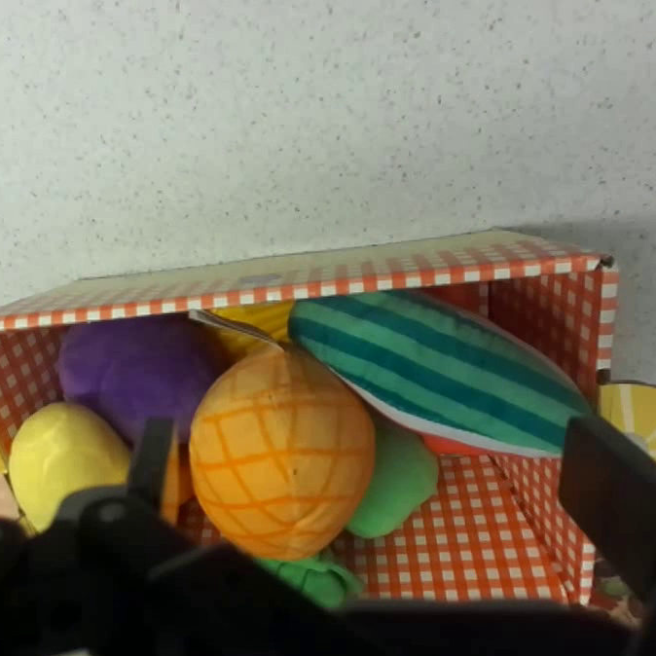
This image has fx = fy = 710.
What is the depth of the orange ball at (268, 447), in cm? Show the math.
Physical size ≈ 7.8 cm
Edge pixels: (201, 402), (356, 506)
Apparent size = √((356 - 201)² + (506 - 402)²) = 187 px
Depth = focal length · physical size / apparent size = 710 · 7.8 / 187 = 29.6 cm
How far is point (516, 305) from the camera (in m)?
0.330
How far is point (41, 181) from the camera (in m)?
0.373
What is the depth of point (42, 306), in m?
0.311
